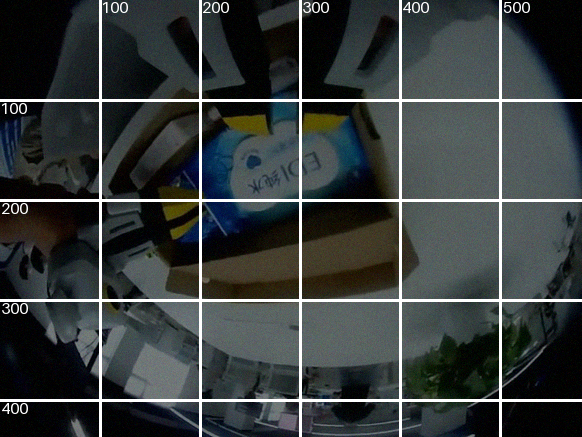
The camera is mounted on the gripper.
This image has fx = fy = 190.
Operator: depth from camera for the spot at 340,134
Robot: about 153 millimetres
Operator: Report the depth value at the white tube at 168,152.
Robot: about 161 millimetres
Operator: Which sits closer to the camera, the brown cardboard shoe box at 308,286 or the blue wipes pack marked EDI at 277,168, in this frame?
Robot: the blue wipes pack marked EDI
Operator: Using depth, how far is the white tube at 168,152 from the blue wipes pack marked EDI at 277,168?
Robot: about 114 millimetres
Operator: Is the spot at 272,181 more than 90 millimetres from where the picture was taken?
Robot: yes
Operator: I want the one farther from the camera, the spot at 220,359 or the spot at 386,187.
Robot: the spot at 220,359
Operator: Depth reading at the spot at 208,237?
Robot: about 234 millimetres
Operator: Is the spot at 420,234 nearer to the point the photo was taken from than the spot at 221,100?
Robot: no
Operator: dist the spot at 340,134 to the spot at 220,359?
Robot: about 4024 millimetres
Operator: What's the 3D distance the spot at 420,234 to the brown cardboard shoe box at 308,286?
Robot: about 193 millimetres
